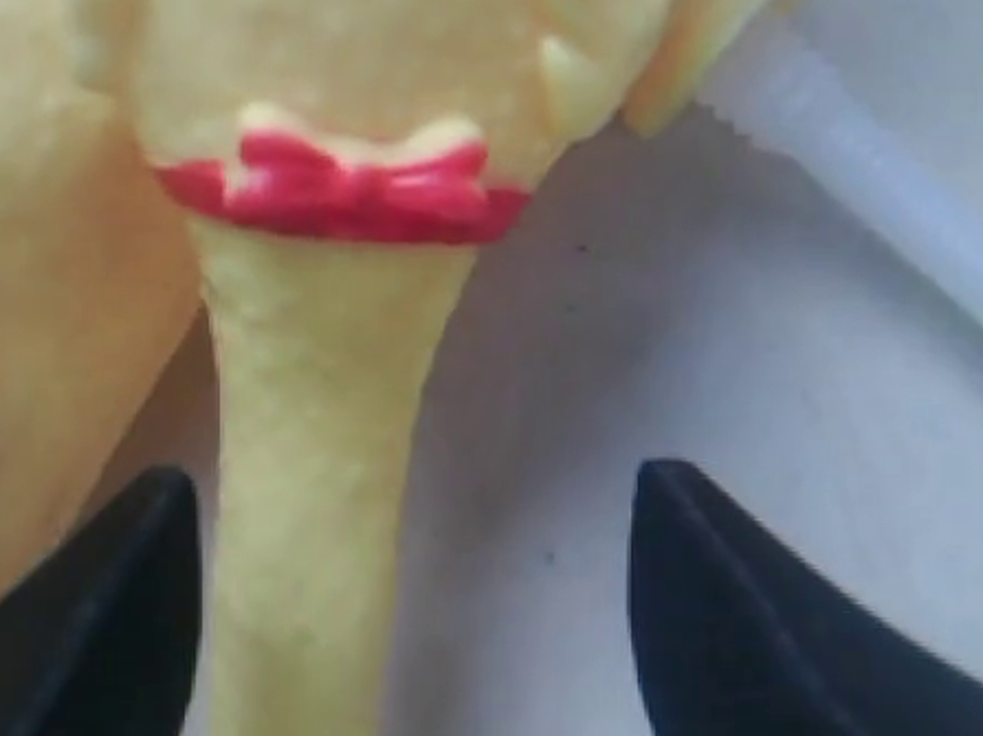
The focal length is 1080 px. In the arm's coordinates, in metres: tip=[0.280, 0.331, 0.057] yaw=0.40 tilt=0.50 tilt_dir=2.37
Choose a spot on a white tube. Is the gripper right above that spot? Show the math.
White tube: pixel (772, 88)
Going straight down, the gripper lands at: (492, 475)
Error right in the picture ≈ 0.048 m
Error up in the picture ≈ 0.068 m
Picture right, in the arm's axes = (cos(yaw), sin(yaw)) = (cos(0.40), sin(0.40)) = (0.921, 0.389)
Picture up, in the arm's axes = (-sin(yaw), cos(yaw)) = (-0.389, 0.921)
Move = error right × picture right + error up × picture up = 0.048 × (0.921, 0.389) + 0.068 × (-0.389, 0.921) = (0.018, 0.081) m
Goal = tip + move = (0.280, 0.331) + (0.018, 0.081) = (0.298, 0.412) m
Distance to move = √(0.018² + 0.081²) = 0.083 m
Lined up (within 0.02 m)? 0.083 ≥ 0.02, so no
